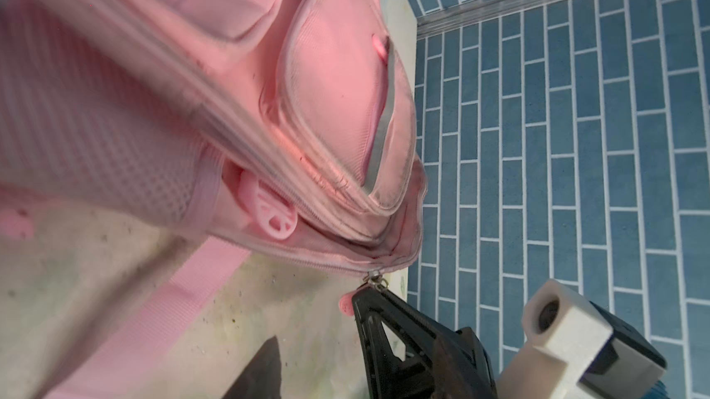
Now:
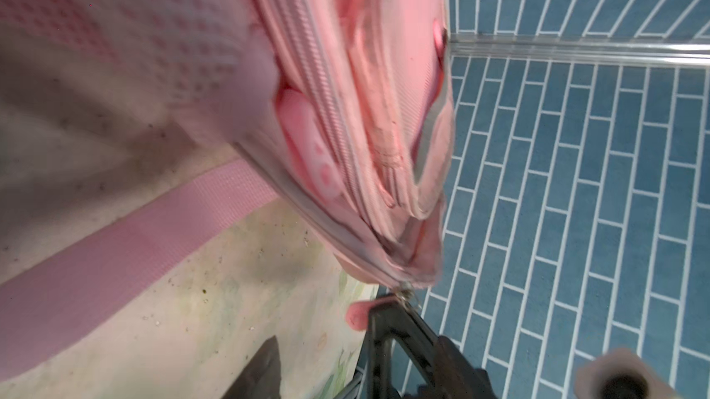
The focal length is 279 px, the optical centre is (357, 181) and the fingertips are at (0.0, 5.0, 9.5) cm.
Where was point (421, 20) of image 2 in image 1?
[348, 55]
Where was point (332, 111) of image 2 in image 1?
[272, 178]
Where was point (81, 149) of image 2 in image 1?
[119, 250]
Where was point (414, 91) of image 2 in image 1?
[352, 120]
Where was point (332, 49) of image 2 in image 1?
[257, 142]
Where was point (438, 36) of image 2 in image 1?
[380, 46]
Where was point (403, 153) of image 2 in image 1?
[346, 177]
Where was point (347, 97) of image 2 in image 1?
[280, 164]
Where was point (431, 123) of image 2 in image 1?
[383, 133]
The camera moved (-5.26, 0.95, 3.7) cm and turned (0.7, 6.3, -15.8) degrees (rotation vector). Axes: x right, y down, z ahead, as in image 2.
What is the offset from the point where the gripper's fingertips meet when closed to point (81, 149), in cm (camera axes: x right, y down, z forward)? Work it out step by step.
In image 1: (119, 250)
Lens distortion: small, but non-square pixels can throw off triangulation
Estimated depth: about 10.3 cm
Right of the camera = (x - centre x) * depth / focal length = (81 - 357) * 10.3 / 279 = -10.2 cm
Down from the camera = (y - centre y) * depth / focal length = (149 - 181) * 10.3 / 279 = -1.2 cm
Offset = (right, down, depth) - fingertips = (-10.2, -1.2, 10.3) - (0.0, 5.0, 9.5) = (-10.2, -6.2, 0.8) cm
Would the fingertips close on that exact spot? no
